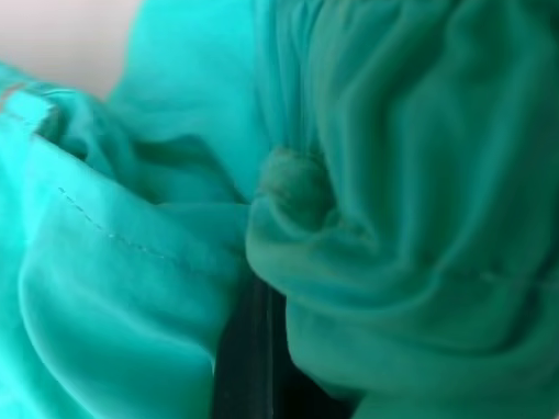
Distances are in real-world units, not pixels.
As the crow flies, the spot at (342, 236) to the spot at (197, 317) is 29 mm.
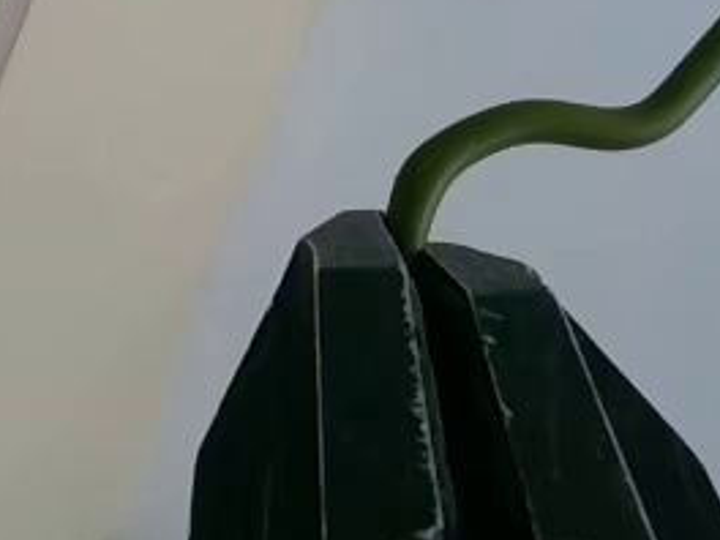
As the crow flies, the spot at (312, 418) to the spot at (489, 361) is 12 mm.
